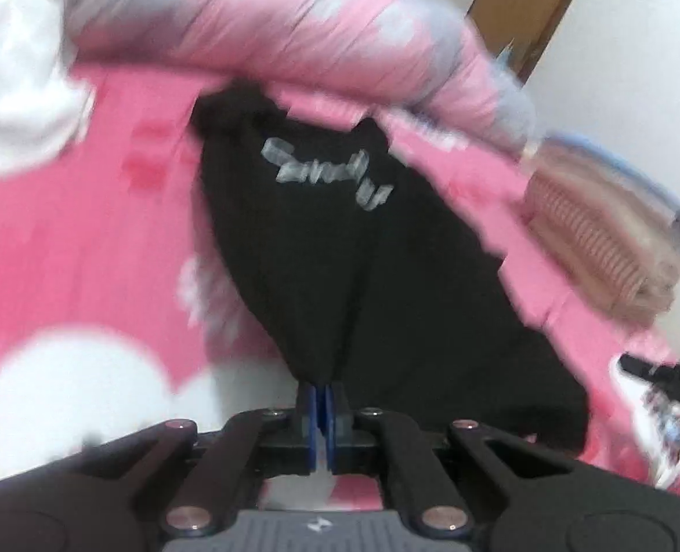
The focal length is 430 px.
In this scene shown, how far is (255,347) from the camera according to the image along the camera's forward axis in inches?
10.32

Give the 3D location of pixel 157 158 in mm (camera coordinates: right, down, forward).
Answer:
(-181, -119, 394)

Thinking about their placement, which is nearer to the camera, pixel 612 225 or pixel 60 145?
pixel 60 145

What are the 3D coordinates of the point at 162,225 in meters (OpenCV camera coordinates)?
(-0.137, -0.040, 0.315)

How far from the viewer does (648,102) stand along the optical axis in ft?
4.275

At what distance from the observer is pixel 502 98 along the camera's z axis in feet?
3.252

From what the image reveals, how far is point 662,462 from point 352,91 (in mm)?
782

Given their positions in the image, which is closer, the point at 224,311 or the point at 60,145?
the point at 224,311

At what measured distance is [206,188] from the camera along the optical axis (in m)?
0.360

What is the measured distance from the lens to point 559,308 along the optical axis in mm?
509

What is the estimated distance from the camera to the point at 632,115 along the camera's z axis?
4.537 feet

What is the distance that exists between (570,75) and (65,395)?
7.286 feet

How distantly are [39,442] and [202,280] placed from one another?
0.521ft

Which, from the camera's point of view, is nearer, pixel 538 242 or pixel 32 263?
pixel 32 263

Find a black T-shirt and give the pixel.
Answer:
(372, 265)

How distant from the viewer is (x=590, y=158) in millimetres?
563

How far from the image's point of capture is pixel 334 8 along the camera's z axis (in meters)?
0.657

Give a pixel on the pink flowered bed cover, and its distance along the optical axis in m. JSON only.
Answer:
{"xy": [42, 254], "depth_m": 0.236}

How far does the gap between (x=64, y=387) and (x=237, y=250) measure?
0.150 metres
